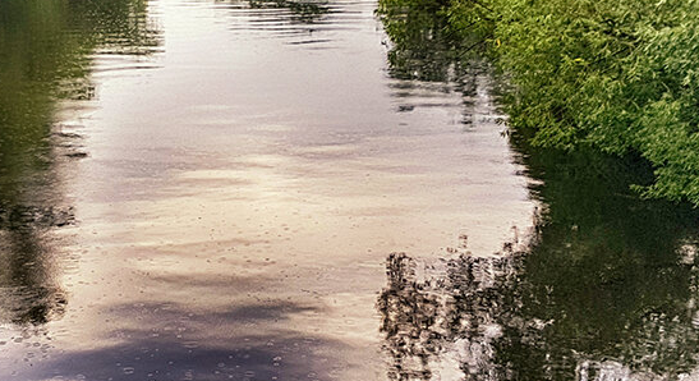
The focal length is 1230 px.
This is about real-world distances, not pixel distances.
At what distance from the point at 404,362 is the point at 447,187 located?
943 centimetres

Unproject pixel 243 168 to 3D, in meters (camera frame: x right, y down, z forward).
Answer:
(-2.46, -0.52, 28.35)

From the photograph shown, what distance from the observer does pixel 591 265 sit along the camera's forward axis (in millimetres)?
22093

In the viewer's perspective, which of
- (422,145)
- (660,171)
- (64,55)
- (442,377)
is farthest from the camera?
(64,55)

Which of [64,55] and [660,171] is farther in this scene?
[64,55]

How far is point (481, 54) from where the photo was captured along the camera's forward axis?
45111mm

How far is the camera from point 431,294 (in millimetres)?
20364

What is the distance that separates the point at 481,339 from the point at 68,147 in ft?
49.0

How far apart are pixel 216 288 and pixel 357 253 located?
9.79 ft

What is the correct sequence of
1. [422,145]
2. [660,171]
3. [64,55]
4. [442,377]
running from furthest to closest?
1. [64,55]
2. [422,145]
3. [660,171]
4. [442,377]

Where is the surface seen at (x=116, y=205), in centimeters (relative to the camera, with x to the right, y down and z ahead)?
(-481, 30, 2528)

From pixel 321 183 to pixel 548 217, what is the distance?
16.9ft

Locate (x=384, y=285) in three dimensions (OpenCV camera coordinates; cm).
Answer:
(57, 159, 2079)

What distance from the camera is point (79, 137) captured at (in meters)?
31.4

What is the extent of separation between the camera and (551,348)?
18340mm

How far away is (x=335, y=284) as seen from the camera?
20.8 metres

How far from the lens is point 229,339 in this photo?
1841cm

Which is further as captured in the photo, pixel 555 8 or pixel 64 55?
pixel 64 55

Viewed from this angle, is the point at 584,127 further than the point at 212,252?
Yes

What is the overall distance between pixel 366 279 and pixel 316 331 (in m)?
2.51

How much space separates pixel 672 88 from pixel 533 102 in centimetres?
464

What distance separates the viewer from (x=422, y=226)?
2386cm

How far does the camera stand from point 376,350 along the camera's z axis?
59.5ft
